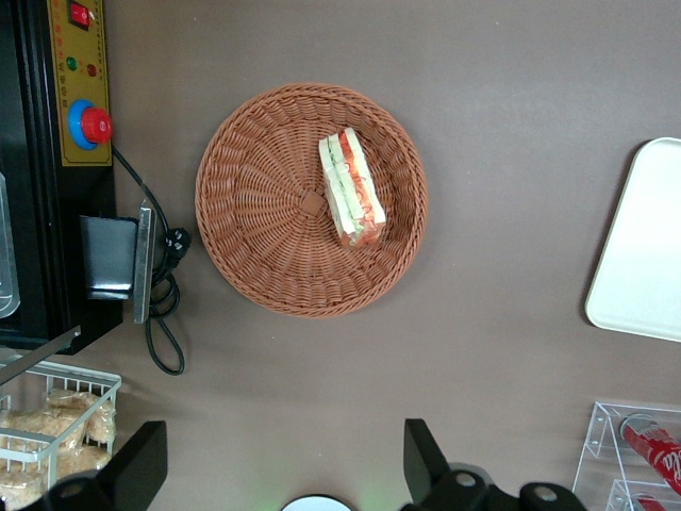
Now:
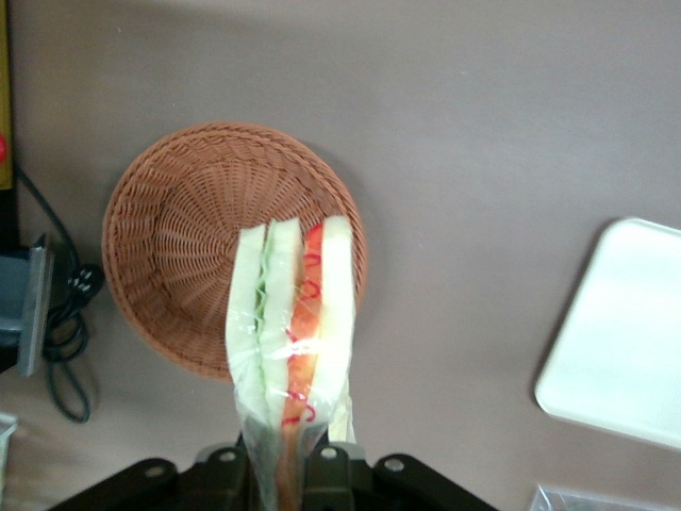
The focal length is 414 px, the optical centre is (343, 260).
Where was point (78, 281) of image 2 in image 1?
[171, 242]
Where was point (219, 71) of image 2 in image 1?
[283, 45]
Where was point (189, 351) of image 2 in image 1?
[274, 294]
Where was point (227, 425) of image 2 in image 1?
[310, 368]
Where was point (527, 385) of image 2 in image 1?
[577, 303]
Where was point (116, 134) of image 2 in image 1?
[196, 110]
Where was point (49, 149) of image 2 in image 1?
[140, 129]
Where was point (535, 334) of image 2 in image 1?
[581, 255]
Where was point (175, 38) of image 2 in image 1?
[243, 20]
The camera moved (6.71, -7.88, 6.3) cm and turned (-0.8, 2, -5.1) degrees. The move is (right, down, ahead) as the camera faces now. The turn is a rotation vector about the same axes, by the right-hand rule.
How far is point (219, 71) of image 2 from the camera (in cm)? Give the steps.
In image 1: (283, 45)
Lens distortion: small
Without the rotation = (283, 45) rotated by (0.8, -2, 5.1) degrees = (288, 31)
Parallax in x = 288 - 219 = 69 px
Pixels from centre = 288 - 343 = -55 px
Depth = (focal length * move right - pixels from centre * move ahead) / parallax = (414 * 6.71 - (-55) * 6.3) / 69 = (2777.94 - (-346.5)) / 69 = 3124.44 / 69 = 45.3 cm
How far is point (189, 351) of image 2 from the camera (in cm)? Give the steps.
In image 1: (274, 294)
Lens distortion: small
Without the rotation = (274, 294) rotated by (0.8, -2, 5.1) degrees = (257, 281)
Parallax in y = 281 - 351 = -70 px
Pixels from centre = 281 - 260 = 21 px
Depth = (focal length * move down - pixels from centre * move ahead) / parallax = (414 * (-7.88) - 21 * 6.3) / (-70) = (-3262.32 - 132.3) / (-70) = -3394.62 / (-70) = 48.5 cm
